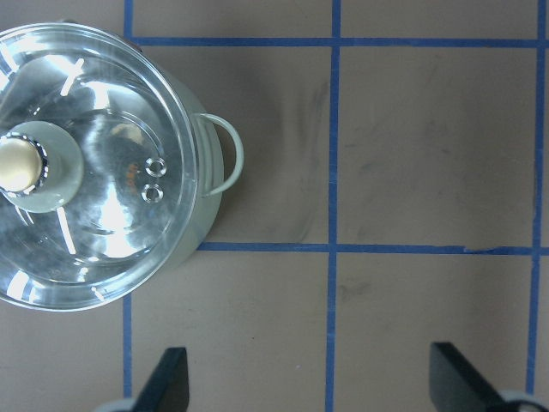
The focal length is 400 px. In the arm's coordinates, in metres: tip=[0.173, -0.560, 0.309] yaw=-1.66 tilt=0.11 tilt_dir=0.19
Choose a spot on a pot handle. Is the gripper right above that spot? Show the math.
Pot handle: at (218, 120)
Going straight down, the gripper lands at: (295, 258)
Offset right in the picture ≈ -0.068 m
Offset up in the picture ≈ 0.135 m
Picture right, in the arm's axes = (cos(yaw), sin(yaw)) = (cos(-1.66), sin(-1.66)) = (-0.089, -0.996)
Picture up, in the arm's axes = (-sin(yaw), cos(yaw)) = (0.996, -0.089)
Move = offset right × picture right + offset up × picture up = -0.068 × (-0.089, -0.996) + 0.135 × (0.996, -0.089) = (0.141, 0.056) m
Target = tip + move = (0.173, -0.560) + (0.141, 0.056) = (0.314, -0.504) m
Length of the move = √(0.141² + 0.056²) = 0.152 m
Lined up (within 0.02 m)? 0.152 ≥ 0.02, so no
